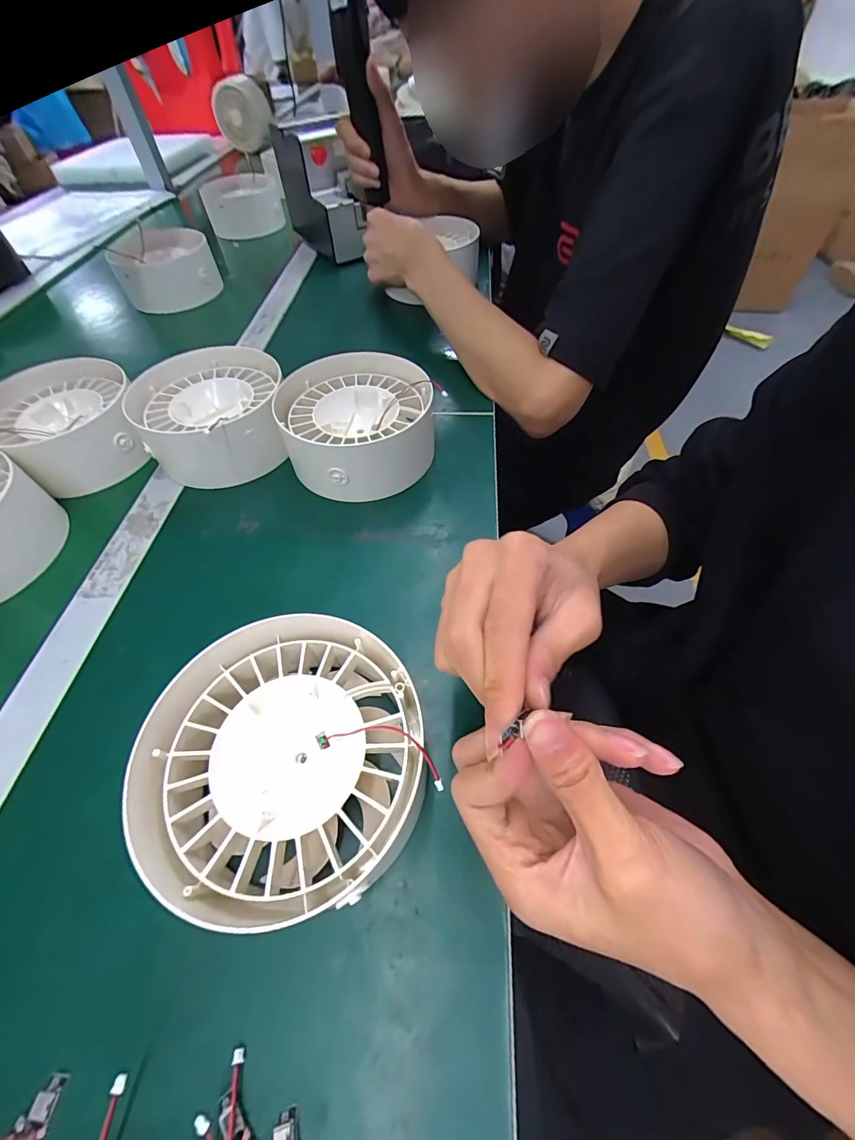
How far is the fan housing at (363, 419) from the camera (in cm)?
39.5
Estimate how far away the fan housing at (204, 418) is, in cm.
41.0
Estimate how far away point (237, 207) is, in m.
0.780
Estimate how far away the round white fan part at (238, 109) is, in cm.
120.3
